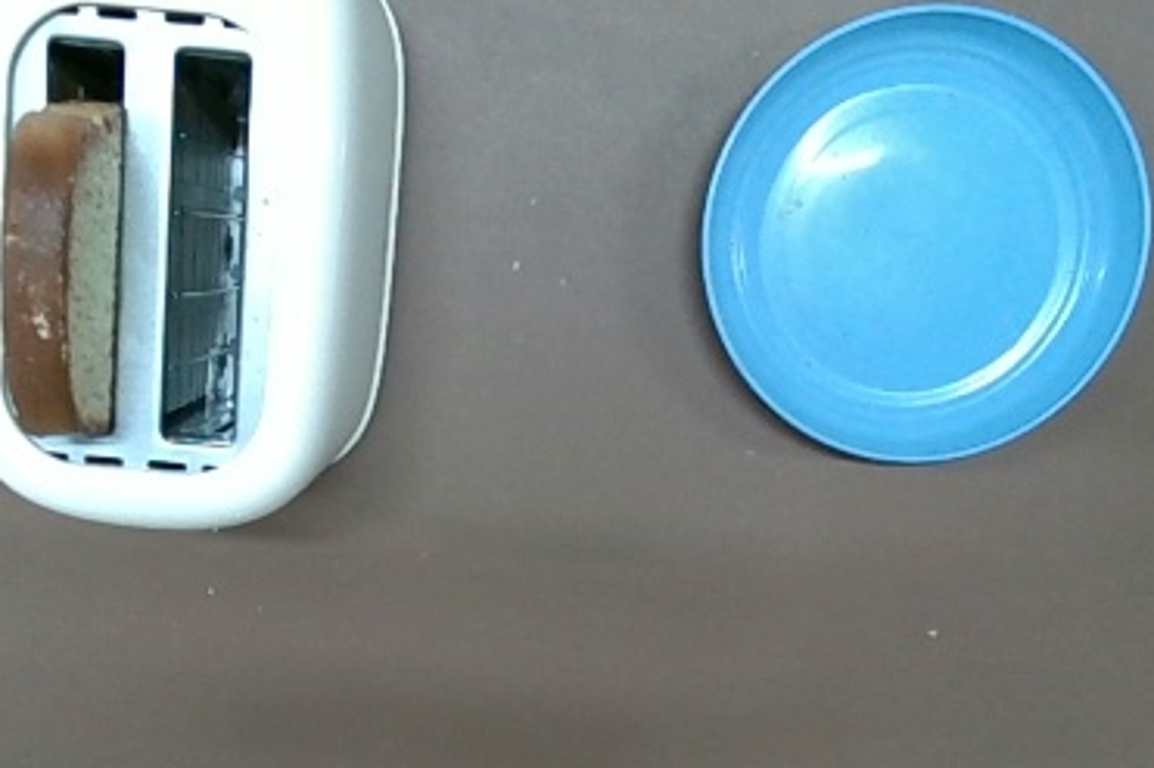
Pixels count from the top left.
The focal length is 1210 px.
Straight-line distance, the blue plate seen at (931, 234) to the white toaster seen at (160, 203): 342 mm.
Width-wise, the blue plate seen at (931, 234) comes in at 199 mm.
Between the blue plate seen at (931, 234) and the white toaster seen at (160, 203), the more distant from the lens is the blue plate.
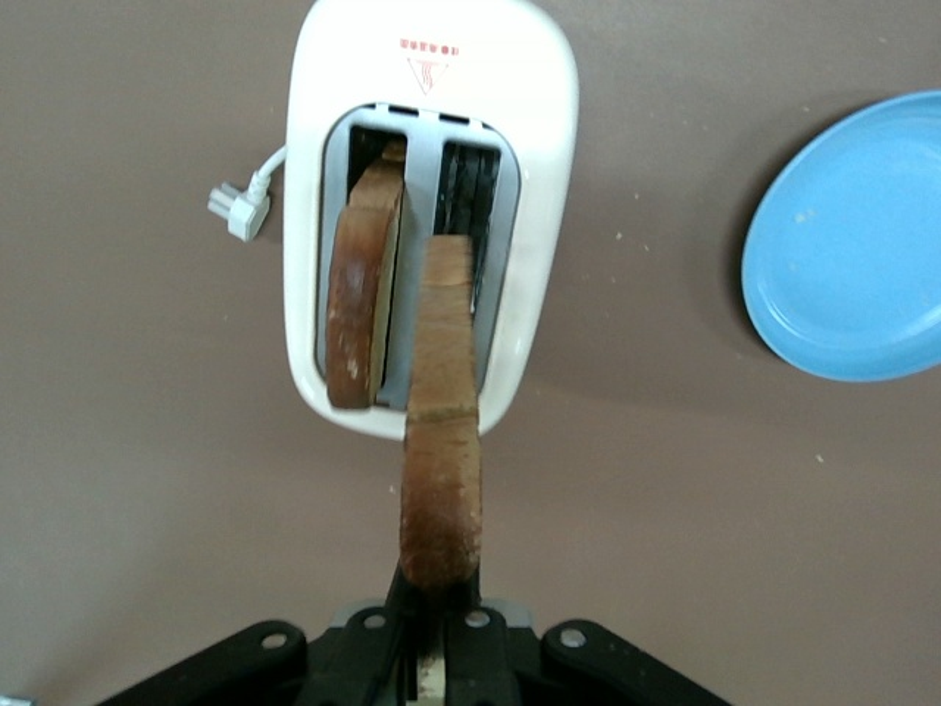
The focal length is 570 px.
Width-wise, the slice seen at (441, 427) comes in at 17 mm.
